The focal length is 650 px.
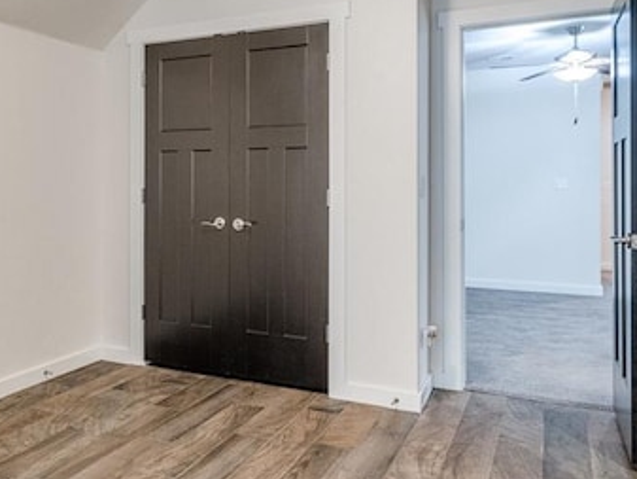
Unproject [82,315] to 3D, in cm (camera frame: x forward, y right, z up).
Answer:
(403, -150, -48)

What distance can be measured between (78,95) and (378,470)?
273 cm

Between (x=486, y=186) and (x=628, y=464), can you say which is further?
(x=486, y=186)

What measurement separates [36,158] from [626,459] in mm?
3245

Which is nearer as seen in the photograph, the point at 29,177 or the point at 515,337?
the point at 29,177

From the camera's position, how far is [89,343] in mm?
4117

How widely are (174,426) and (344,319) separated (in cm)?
108

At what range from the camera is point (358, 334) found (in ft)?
12.0

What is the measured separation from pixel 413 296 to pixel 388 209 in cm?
46

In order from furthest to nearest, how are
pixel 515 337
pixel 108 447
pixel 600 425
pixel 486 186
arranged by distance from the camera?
pixel 486 186 > pixel 515 337 > pixel 600 425 > pixel 108 447

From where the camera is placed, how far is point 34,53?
3515 millimetres

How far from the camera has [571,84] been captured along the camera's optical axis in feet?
25.1

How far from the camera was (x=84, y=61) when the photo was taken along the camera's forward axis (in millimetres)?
3912

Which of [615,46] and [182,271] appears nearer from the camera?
[615,46]

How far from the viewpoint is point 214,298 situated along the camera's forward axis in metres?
3.92

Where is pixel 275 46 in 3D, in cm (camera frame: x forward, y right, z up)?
(366, -25, 110)

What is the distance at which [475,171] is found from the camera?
26.5 ft

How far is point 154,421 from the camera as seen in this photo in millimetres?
3188

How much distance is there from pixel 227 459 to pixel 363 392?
102 centimetres

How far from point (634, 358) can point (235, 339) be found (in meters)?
2.01

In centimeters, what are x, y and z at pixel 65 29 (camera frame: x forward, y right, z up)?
(364, -150, 125)

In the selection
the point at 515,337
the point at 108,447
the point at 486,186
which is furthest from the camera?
the point at 486,186

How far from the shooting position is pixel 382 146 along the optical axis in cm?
350
